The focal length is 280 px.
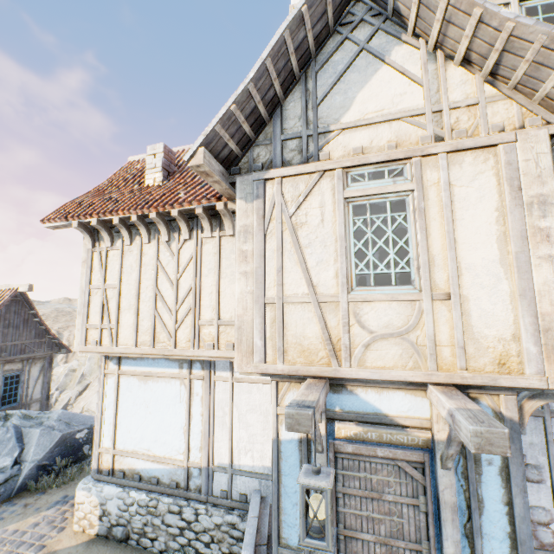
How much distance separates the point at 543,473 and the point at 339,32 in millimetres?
7189

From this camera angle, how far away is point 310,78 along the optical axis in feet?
14.8

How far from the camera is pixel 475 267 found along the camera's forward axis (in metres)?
3.35

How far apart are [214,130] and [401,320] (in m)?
3.62

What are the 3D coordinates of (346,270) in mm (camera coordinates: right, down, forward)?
(940, -88, 3736)

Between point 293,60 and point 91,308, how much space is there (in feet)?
21.3

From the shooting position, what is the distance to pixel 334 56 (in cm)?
444

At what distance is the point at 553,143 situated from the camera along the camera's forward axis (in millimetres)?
3492

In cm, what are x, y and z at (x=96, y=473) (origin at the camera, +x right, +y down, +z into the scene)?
(-424, 461, 651)

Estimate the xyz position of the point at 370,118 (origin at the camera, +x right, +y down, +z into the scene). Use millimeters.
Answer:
(1395, -2359, 4113)

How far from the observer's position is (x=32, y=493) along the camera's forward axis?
7.57m

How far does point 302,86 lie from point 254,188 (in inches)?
74.2

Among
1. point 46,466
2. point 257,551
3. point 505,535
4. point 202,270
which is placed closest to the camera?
point 505,535

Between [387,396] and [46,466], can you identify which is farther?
[46,466]

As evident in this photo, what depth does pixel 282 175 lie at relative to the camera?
13.6ft

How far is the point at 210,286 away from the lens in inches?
222

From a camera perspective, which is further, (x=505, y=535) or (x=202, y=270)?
(x=202, y=270)

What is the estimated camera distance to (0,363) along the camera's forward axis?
11.0 m

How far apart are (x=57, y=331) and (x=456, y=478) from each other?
193ft

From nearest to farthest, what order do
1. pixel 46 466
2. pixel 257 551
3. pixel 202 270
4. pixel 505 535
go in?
pixel 505 535 → pixel 257 551 → pixel 202 270 → pixel 46 466

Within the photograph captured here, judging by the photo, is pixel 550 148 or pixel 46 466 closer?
pixel 550 148

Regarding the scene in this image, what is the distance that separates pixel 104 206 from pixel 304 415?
6310mm

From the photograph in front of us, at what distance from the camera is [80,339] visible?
647 centimetres
